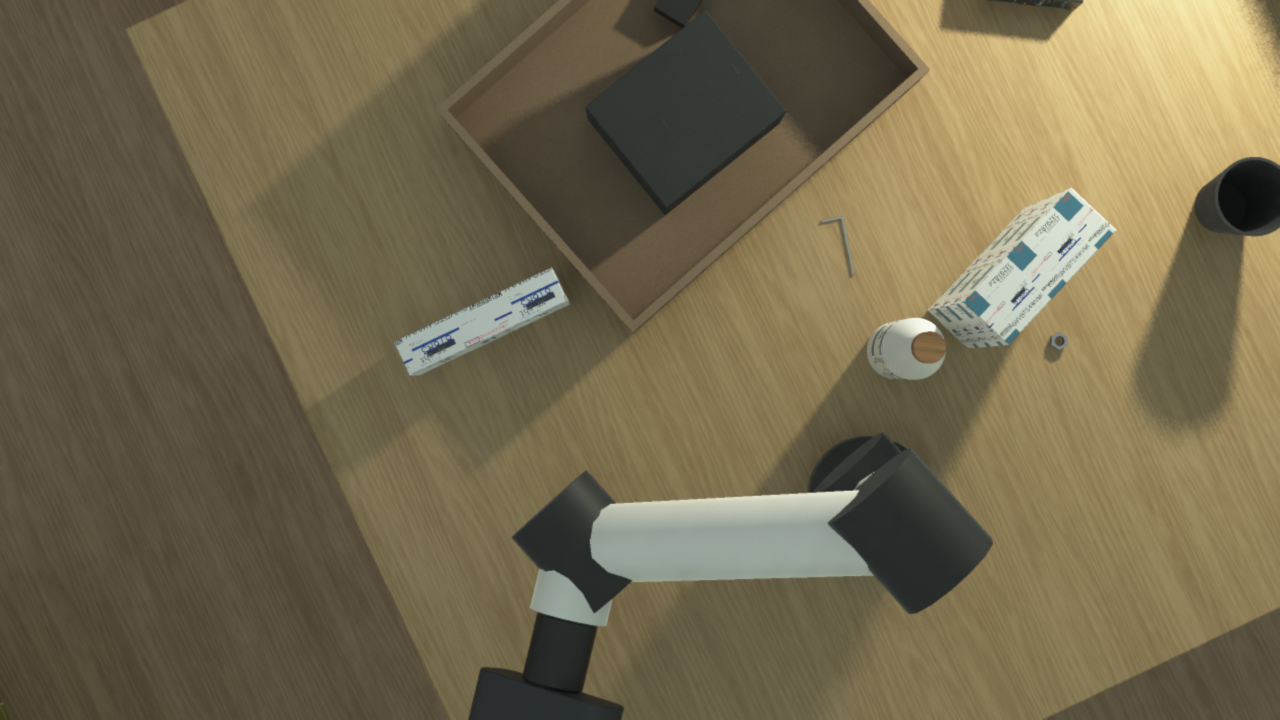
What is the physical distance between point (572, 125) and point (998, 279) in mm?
489

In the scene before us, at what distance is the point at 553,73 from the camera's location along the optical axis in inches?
77.09

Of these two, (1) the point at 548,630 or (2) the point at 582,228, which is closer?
(1) the point at 548,630

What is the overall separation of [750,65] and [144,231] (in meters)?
1.10

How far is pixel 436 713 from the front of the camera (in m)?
2.67

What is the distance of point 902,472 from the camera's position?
1.56 m

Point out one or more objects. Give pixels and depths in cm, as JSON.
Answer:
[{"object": "bottle", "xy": [906, 349], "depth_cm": 177.1}]

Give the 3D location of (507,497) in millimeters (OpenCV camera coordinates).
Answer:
(-139, 144, 1957)

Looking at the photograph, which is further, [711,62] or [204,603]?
[204,603]

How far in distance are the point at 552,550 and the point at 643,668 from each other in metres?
0.28

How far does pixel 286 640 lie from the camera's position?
2.67 m

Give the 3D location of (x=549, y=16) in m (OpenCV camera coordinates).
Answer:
(-0.091, -0.346, 1.887)

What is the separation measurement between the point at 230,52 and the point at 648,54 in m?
0.44

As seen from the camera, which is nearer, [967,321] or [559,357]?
[967,321]

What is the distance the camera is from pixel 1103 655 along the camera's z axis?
1.96m

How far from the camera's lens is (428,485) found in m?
1.96

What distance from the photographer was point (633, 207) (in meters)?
1.96

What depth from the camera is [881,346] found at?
1843 millimetres
